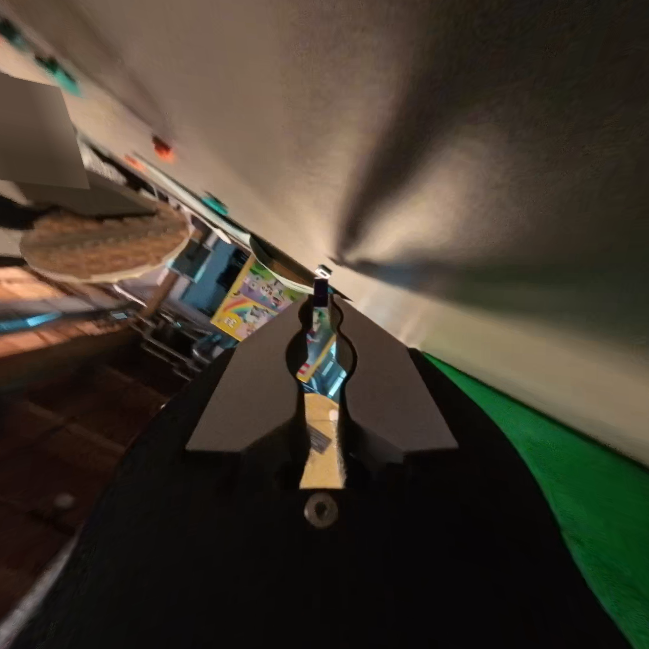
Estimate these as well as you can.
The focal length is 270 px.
**Question:** depth from camera for the point at (x=3, y=453)
Tell me briefly.
**Answer:** Estimated at 249.6 centimeters.

**Question:** How far does the point at (x=472, y=461) lie from the point of view of this shot? Tell me briefly.
**Answer:** Roughly 6.2 centimeters from the viewpoint.

**Question:** Range to the point at (x=165, y=165)? Answer in a sentence.
**Answer:** It's about 19.4 centimeters away.

**Question:** Who is nearer to the camera, the point at (x=472, y=182) or the point at (x=79, y=84)? Answer in a sentence.
**Answer:** The point at (x=472, y=182) is closer.

**Question:** Which of the point at (x=541, y=465) and the point at (x=14, y=353) is at the greater distance from the camera? Answer in a sentence.
**Answer:** The point at (x=14, y=353) is farther.

**Question:** How much is the distance from the point at (x=3, y=453) to the point at (x=165, y=165)? Tell me briefly.
**Answer:** Around 386.7 centimeters.

